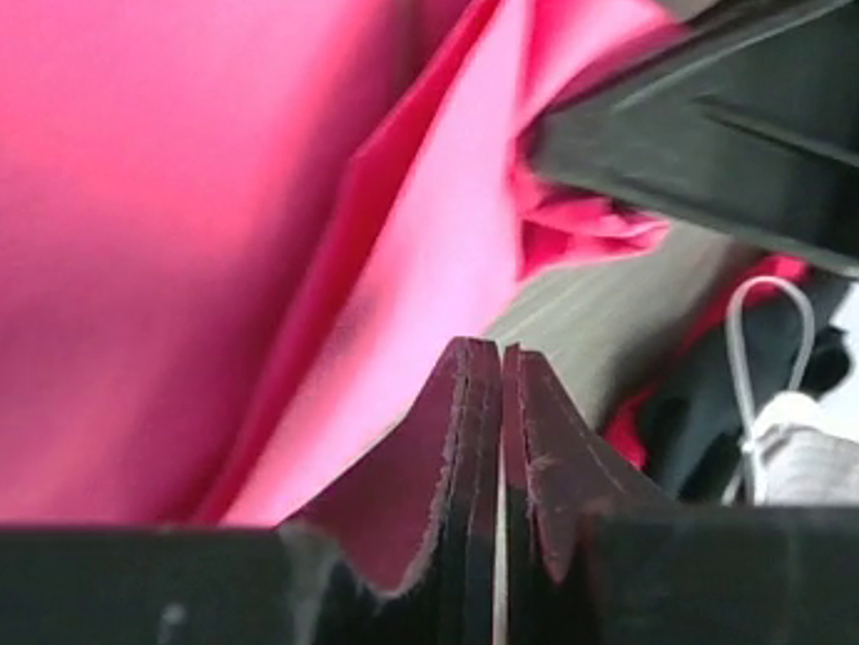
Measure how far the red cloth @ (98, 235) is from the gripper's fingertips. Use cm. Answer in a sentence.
The distance from the fingertips to the red cloth @ (98, 235) is 6.0 centimetres.
